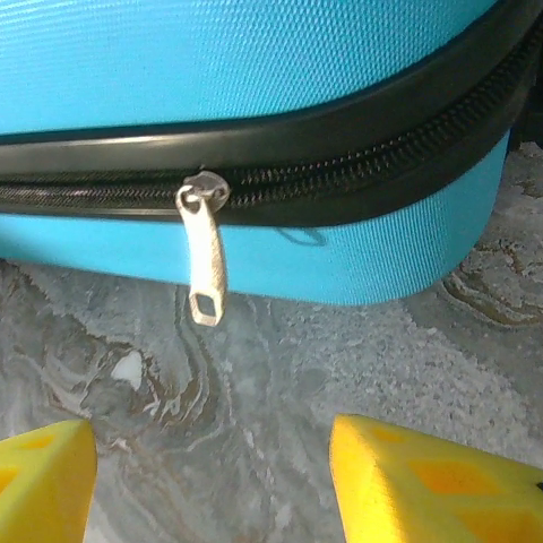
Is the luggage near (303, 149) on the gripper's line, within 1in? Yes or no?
no

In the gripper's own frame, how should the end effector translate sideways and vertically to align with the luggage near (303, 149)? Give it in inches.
right 0.8, up 2.1

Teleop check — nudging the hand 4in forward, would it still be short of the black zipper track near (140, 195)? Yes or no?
no

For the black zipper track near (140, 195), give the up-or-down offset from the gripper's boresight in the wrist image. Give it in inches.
up 1.5

